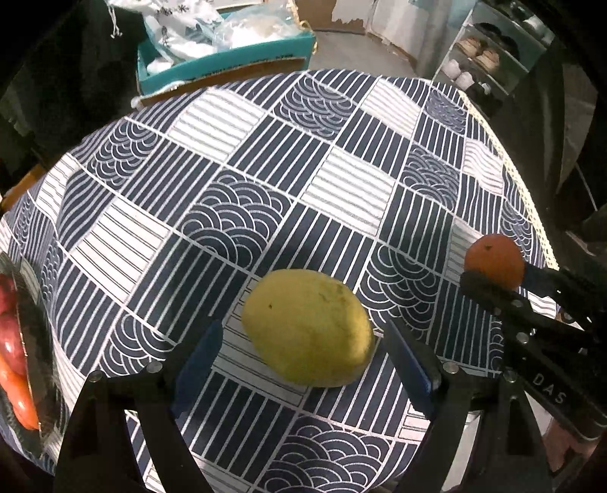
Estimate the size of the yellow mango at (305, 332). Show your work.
Real span ≈ 5.8 cm
Edges: (273, 371), (346, 285)
Span in pixels = √((346 - 273)² + (371 - 285)²) = 113 px
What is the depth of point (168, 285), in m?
0.149
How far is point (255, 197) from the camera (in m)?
0.182
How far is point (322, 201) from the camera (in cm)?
19.1
